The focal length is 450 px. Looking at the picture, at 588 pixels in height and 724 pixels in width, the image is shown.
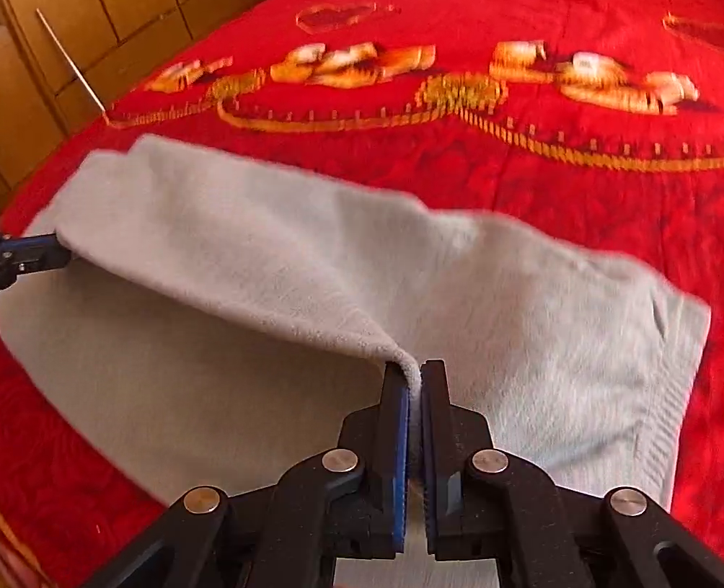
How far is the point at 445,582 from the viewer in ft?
0.476

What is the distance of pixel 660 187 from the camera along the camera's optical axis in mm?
237

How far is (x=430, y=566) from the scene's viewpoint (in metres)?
0.149

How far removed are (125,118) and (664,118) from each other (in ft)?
2.118

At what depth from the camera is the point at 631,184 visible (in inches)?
9.62

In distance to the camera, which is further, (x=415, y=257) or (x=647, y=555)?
(x=415, y=257)

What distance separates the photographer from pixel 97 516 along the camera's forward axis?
0.686 feet

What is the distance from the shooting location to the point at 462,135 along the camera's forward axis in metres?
0.311

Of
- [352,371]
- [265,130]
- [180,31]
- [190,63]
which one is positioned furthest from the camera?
[180,31]

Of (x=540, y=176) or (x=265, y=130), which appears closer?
(x=540, y=176)

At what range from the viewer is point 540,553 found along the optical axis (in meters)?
0.056

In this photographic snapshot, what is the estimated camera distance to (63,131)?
1.490m

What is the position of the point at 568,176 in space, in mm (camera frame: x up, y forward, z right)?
(76, 262, 135)

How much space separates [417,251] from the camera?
224mm

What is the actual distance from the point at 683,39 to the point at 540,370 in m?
0.494

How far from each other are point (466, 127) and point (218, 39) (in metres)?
0.610

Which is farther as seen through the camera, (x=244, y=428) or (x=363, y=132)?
(x=363, y=132)

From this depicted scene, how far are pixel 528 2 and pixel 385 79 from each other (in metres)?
0.301

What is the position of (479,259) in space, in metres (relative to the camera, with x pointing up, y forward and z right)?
(0.016, 0.211, 0.057)

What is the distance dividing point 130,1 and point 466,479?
86.08 inches

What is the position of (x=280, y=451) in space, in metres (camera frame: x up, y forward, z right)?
(-0.075, 0.200, -0.040)

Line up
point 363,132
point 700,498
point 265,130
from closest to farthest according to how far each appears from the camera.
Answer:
point 700,498 < point 363,132 < point 265,130
